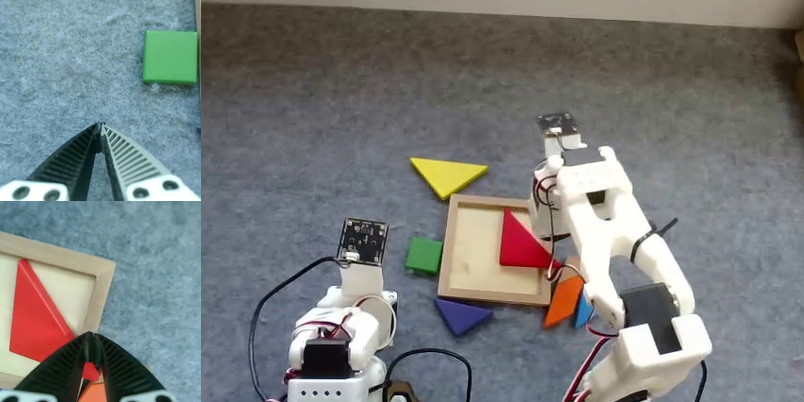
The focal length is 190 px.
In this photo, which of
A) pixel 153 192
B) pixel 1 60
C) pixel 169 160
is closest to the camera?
pixel 153 192

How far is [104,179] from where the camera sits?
128 millimetres

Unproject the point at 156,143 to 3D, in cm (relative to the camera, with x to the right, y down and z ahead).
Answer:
(3.8, 2.9, 12.6)

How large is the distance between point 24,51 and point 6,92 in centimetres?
3.2

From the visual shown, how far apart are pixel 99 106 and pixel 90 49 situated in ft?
0.139

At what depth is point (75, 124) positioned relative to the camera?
0.134m

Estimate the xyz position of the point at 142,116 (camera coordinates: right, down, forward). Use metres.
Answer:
(0.029, 0.011, 0.129)

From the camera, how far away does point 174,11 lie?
0.434ft

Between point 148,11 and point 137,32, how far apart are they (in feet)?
0.059

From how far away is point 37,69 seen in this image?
0.141m

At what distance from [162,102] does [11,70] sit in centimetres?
11.1

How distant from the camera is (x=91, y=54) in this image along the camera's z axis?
137mm

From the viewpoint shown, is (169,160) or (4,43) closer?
(169,160)

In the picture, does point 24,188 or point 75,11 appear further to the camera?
point 75,11

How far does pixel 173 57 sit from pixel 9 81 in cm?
11.7

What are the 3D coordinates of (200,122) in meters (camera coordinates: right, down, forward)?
(0.067, 0.015, 0.124)

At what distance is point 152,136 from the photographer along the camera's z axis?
12.7cm

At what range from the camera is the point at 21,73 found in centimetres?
14.2

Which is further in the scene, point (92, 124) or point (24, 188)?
point (92, 124)

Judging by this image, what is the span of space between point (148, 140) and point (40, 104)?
0.080m

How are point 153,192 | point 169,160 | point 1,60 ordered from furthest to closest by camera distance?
point 1,60, point 169,160, point 153,192

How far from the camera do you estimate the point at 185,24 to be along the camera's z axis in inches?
5.14

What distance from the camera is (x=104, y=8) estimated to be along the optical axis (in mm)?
138
